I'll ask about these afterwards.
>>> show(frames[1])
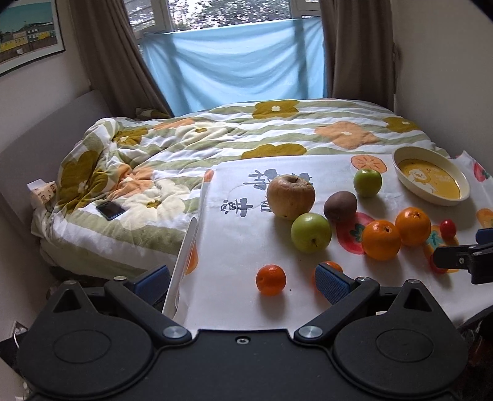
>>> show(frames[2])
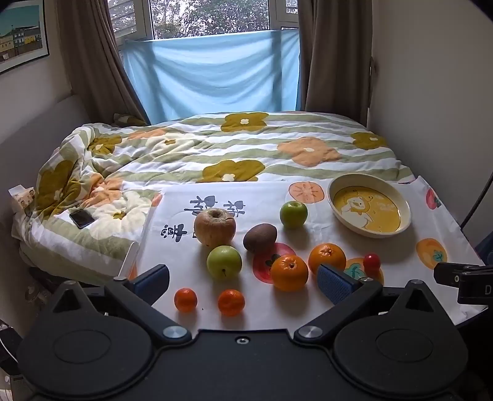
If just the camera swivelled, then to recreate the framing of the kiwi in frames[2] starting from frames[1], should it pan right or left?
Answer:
right
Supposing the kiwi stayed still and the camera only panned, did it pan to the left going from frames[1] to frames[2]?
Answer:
no
